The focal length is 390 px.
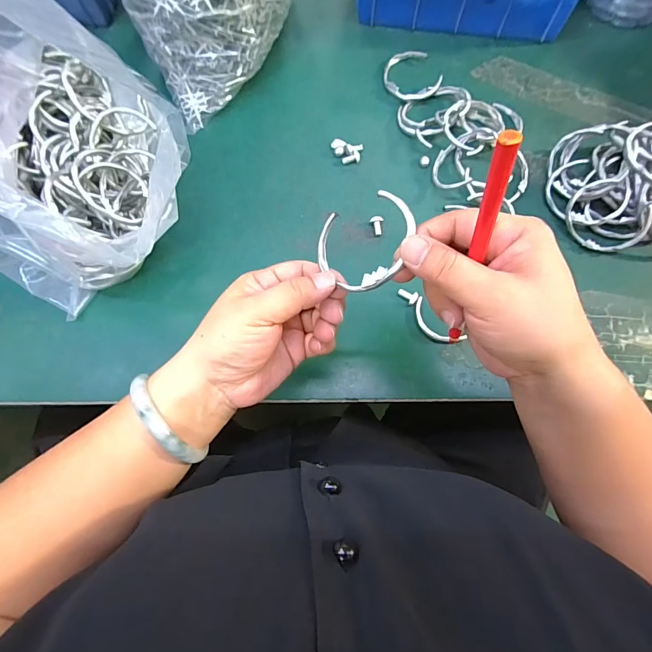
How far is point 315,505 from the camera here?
19.3cm

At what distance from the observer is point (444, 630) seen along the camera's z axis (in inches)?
5.74

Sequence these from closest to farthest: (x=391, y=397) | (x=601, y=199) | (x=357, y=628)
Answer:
1. (x=357, y=628)
2. (x=391, y=397)
3. (x=601, y=199)

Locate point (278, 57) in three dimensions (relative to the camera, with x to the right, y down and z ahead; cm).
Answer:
(-5.3, -30.0, 43.1)

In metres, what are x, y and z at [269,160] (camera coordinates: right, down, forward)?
(-0.057, -0.167, 0.391)

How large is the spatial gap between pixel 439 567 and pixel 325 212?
0.304 meters

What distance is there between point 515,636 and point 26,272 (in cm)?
43.2

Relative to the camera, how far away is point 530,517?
0.211 meters

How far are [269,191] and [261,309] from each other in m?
0.201

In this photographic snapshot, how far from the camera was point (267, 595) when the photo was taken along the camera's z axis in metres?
0.152

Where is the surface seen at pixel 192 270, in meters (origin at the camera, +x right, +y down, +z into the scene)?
(-0.125, -0.052, 0.363)

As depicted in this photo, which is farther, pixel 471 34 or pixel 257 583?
pixel 471 34

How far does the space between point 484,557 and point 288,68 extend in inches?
18.70

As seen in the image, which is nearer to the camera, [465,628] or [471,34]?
[465,628]

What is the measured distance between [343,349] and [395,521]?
0.174 meters

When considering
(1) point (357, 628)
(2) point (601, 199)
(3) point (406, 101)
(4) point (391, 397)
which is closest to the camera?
(1) point (357, 628)

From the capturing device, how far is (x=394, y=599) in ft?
0.504

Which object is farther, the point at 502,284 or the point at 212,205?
the point at 212,205

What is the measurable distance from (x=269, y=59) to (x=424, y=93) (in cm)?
17.7

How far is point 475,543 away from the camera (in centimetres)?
18.0

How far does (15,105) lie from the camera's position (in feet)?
0.999

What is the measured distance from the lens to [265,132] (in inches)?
15.82

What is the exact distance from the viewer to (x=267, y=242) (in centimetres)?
37.1
